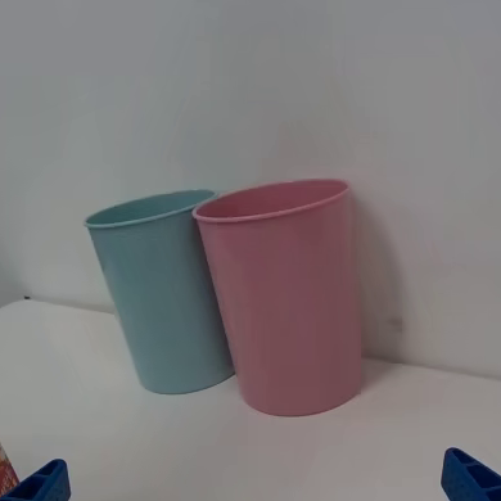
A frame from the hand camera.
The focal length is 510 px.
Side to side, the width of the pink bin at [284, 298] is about 5.9 in.
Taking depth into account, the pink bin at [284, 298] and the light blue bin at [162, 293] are 6.4 in apart.
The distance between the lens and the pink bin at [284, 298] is 19.2 in.
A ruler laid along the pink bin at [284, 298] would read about 10.7 in.
